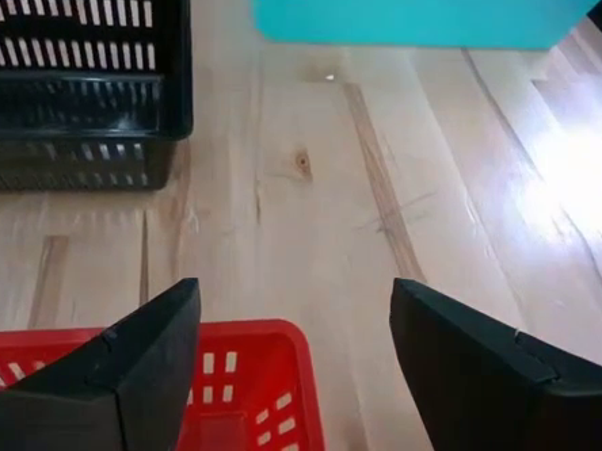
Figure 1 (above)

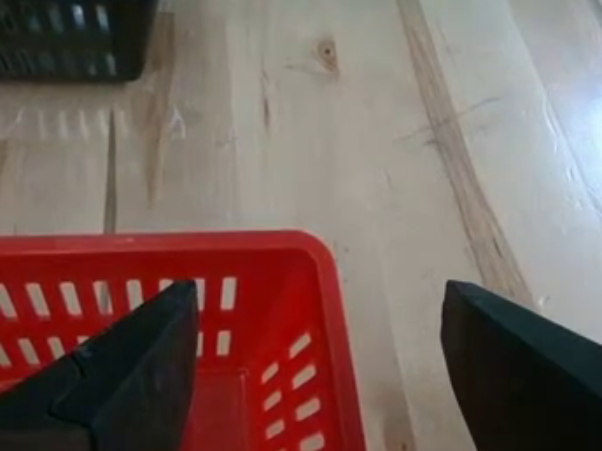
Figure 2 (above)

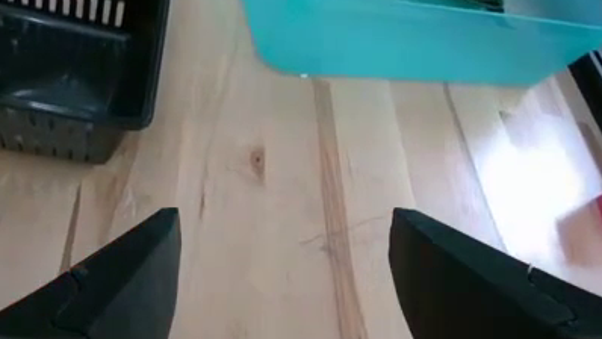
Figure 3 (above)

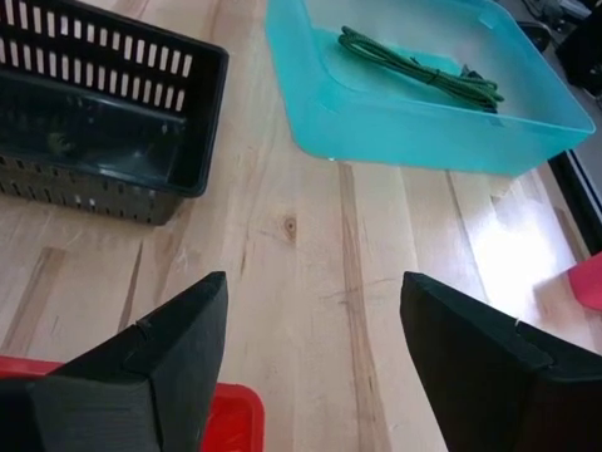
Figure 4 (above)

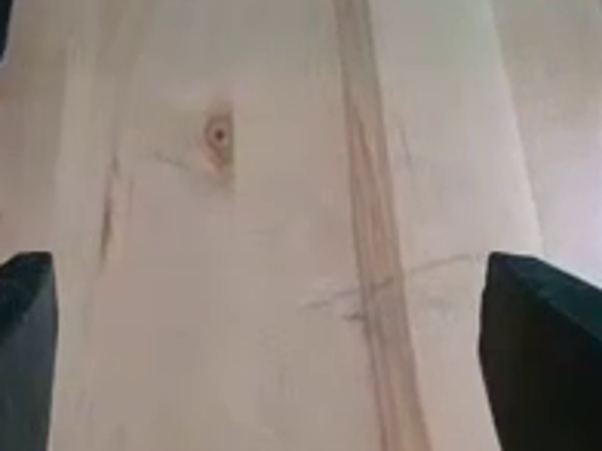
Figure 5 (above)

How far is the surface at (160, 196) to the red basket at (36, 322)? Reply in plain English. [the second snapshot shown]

Somewhere around 2.6 inches.

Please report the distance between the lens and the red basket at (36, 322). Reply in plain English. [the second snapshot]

Depth: 5.1 inches.

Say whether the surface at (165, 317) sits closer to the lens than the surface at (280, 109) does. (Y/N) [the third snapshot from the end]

Y

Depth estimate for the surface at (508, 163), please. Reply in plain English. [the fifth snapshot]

Roughly 11.5 inches from the viewpoint.

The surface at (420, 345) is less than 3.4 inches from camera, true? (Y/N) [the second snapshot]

N

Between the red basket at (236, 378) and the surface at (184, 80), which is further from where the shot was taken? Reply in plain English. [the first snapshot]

It's the surface at (184, 80).

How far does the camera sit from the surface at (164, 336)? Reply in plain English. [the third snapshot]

That's 3.3 inches.

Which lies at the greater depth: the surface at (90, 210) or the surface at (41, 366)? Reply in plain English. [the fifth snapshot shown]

The surface at (90, 210) is the farther one.

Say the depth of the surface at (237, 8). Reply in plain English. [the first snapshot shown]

It's 12.5 inches away.

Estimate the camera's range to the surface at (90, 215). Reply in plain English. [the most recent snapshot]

9.0 inches or so.

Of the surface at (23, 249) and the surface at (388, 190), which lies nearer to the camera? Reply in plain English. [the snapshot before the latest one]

Pretty sure it's the surface at (23, 249).

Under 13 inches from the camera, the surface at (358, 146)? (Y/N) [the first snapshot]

Y

